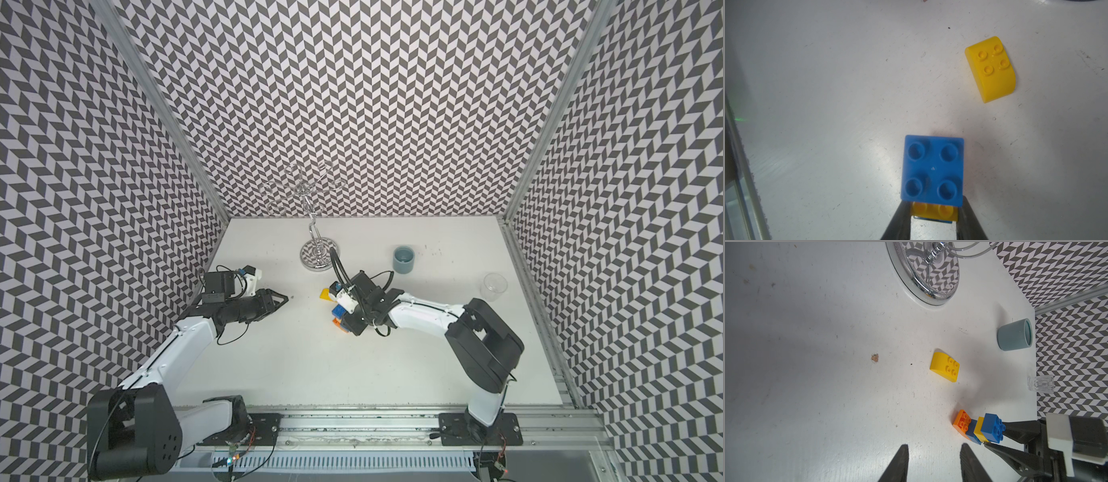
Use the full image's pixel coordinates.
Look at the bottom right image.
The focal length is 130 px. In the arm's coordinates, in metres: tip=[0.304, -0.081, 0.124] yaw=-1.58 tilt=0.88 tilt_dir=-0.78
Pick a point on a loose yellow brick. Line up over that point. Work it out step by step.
Loose yellow brick: at (944, 367)
Spot straight below the gripper: (873, 418)
Gap right in the image ≈ 0.114 m
Gap up in the image ≈ 0.069 m
Image right, in the arm's axes = (cos(yaw), sin(yaw)) = (cos(-1.58), sin(-1.58)) = (-0.009, -1.000)
Image up, in the arm's axes = (-sin(yaw), cos(yaw)) = (1.000, -0.009)
Move = gap right × image right + gap up × image up = 0.114 × (-0.009, -1.000) + 0.069 × (1.000, -0.009) = (0.068, -0.115) m
New position = tip + move = (0.304, -0.081) + (0.068, -0.115) = (0.372, -0.196) m
Length of the move = √(0.068² + (-0.115)²) = 0.134 m
Lined up before the move (within 0.02 m)? 0.134 ≥ 0.02, so no
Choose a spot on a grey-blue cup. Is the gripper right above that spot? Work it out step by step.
Grey-blue cup: at (1015, 337)
Spot straight below the gripper: (873, 418)
Gap right in the image ≈ 0.366 m
Gap up in the image ≈ 0.165 m
Image right, in the arm's axes = (cos(yaw), sin(yaw)) = (cos(-1.58), sin(-1.58)) = (-0.009, -1.000)
Image up, in the arm's axes = (-sin(yaw), cos(yaw)) = (1.000, -0.009)
Move = gap right × image right + gap up × image up = 0.366 × (-0.009, -1.000) + 0.165 × (1.000, -0.009) = (0.162, -0.367) m
New position = tip + move = (0.304, -0.081) + (0.162, -0.367) = (0.466, -0.448) m
Length of the move = √(0.162² + (-0.367)²) = 0.401 m
Lined up (within 0.02 m)? 0.401 ≥ 0.02, so no
